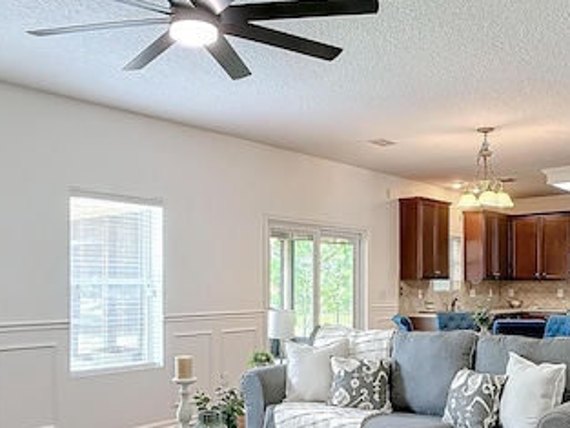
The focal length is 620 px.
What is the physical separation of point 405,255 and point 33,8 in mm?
6220

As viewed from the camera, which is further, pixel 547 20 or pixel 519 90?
pixel 519 90

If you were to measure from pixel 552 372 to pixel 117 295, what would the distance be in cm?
356

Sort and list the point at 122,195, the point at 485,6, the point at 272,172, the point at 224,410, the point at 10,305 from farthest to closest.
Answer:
the point at 272,172
the point at 122,195
the point at 10,305
the point at 485,6
the point at 224,410

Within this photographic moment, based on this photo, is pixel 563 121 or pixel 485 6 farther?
pixel 563 121

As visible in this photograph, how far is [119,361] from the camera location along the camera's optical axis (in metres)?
5.27

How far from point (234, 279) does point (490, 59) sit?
323 centimetres

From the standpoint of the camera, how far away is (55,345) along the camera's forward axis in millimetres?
4797

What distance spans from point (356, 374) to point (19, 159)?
2963 mm

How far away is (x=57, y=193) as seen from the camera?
494 centimetres

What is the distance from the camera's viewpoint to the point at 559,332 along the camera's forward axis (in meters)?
5.93

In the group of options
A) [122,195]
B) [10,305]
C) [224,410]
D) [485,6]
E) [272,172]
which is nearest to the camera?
[224,410]

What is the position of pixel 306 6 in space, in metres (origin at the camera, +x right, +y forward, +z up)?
(0.08, 2.53, 0.79)

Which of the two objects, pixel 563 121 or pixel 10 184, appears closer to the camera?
pixel 10 184

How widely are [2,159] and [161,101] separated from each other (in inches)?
51.5

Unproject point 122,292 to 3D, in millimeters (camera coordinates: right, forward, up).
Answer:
(-1421, 5375, -693)

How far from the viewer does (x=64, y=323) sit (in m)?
4.88

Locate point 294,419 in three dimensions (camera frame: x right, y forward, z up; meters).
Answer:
(0.05, 3.75, -1.28)

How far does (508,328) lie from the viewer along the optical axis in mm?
6703

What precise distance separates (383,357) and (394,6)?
2.20 m

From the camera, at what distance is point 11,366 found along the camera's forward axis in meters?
4.52

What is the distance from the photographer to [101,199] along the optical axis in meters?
5.29

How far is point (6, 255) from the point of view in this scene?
4.58m
